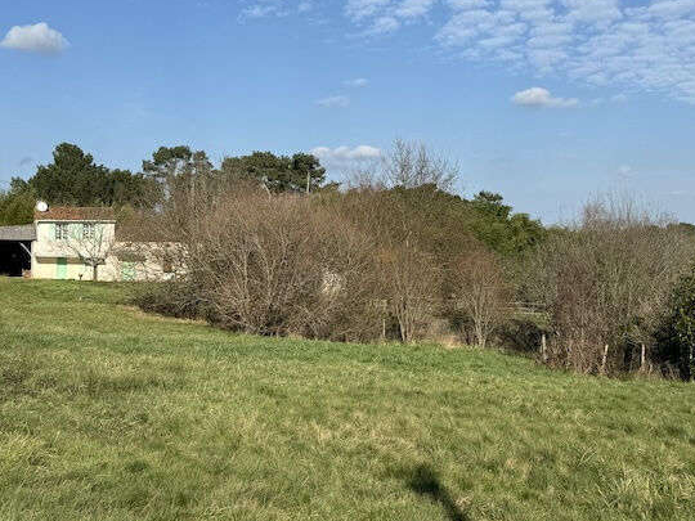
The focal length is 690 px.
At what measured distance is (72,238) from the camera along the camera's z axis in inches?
1815

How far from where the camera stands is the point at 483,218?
40506mm

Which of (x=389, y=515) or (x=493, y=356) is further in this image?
(x=493, y=356)

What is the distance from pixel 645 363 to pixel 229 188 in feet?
66.0

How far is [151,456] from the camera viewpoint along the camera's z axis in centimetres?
586

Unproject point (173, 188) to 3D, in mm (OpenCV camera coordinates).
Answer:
(-8695, -3592, 33989)

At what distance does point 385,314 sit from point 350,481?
19096 mm

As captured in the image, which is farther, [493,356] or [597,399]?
[493,356]

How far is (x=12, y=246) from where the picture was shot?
5091 centimetres

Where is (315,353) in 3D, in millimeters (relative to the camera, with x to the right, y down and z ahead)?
(-714, 2071, 15505)

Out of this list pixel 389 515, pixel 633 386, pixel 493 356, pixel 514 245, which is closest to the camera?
pixel 389 515

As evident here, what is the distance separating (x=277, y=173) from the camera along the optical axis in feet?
196

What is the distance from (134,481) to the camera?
16.7 ft

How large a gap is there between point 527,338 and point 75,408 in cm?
1898

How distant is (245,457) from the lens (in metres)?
6.12

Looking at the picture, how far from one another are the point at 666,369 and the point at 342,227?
11161mm

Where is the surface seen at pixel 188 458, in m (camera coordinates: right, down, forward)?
(-1.37, 1.70, 5.95)

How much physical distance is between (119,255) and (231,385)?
2933 cm

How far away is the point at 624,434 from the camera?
776cm

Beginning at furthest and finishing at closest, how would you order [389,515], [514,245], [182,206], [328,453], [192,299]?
[514,245]
[182,206]
[192,299]
[328,453]
[389,515]

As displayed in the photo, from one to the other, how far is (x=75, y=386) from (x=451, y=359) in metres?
9.96

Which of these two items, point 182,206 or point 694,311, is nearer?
point 694,311

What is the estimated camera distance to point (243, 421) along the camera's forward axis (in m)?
7.41
